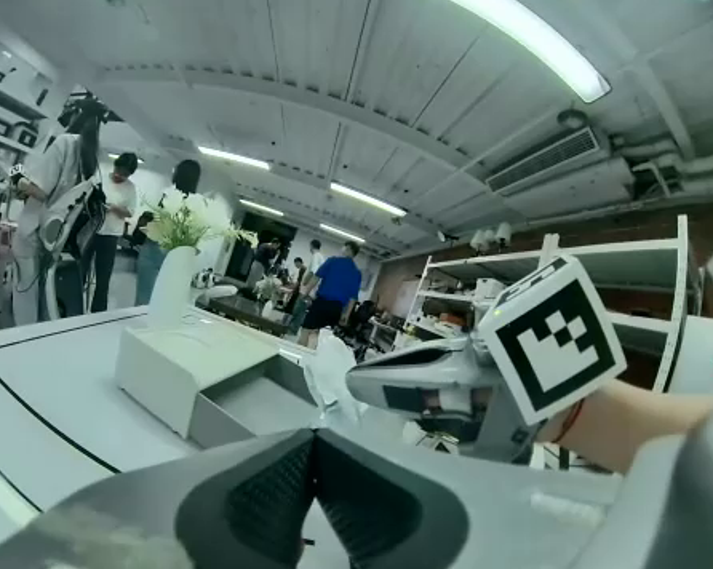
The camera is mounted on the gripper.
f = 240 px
> Looking at this photo, what's the depth of the box at (254,408) in meters? A rough figure will do. Leave out the unit.
0.3
> Looking at this photo, what's the depth of pixel (397,197) in meters? A rough figure will do. Leave out the unit.
3.7
> Looking at this photo, what's the depth of pixel (197,371) in meters? A rough figure will do. Leave out the unit.
0.2
> Looking at this photo, what's the depth of pixel (494,246) in meters? A rough figure will do. Leave out the unit.
2.4
> Looking at this photo, what's the depth of pixel (207,230) in meters? A rough figure will do. Leave out the unit.
0.4
